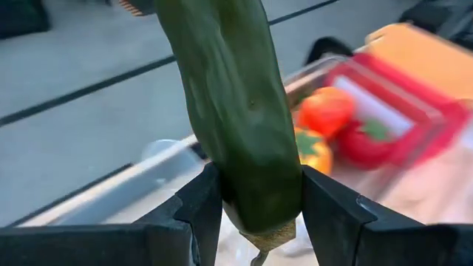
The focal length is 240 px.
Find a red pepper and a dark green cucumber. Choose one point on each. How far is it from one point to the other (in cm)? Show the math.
Red pepper: pixel (365, 141), depth ≈ 28.6 cm
Dark green cucumber: pixel (216, 29), depth ≈ 7.8 cm
Difference across the image ≈ 16.5 cm
Depth difference = 28.6 - 7.8 = 20.8 cm
Total distance = √(difference across the image² + depth difference²) = √(16.5² + 20.8²) = 26.5 cm
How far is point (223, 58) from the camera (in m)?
0.08
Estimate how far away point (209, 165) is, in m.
0.10
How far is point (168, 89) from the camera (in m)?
1.63
